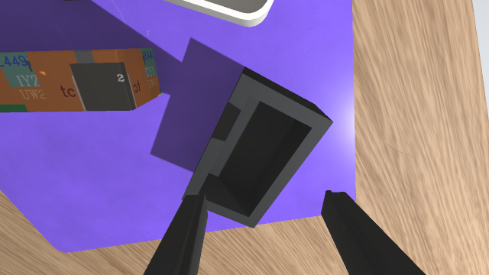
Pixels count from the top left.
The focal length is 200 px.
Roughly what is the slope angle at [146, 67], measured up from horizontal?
90 degrees
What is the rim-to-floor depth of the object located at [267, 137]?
2.8 centimetres
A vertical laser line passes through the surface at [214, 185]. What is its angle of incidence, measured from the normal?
90 degrees
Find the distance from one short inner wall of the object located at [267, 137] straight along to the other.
7.5 centimetres
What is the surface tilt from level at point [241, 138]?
0 degrees
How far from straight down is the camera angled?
25 degrees
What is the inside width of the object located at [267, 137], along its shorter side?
3.9 centimetres
